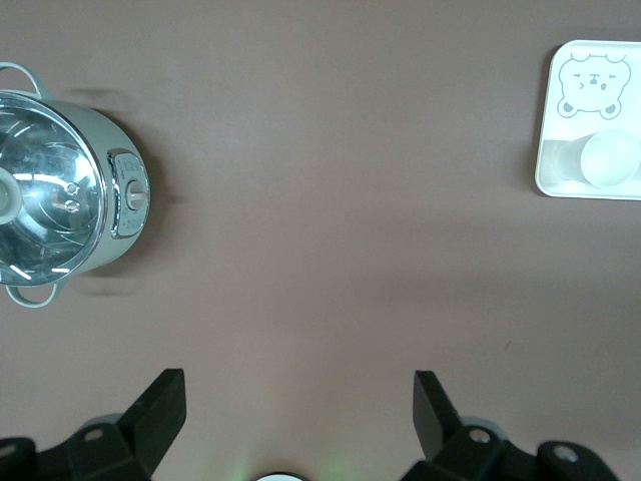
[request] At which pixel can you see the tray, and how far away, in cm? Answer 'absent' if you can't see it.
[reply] x=550, y=131, 57.7 centimetres
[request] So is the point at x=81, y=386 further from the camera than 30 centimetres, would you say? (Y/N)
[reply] Y.
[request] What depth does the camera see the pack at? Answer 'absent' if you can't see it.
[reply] absent
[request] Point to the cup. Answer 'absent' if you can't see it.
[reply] x=610, y=159
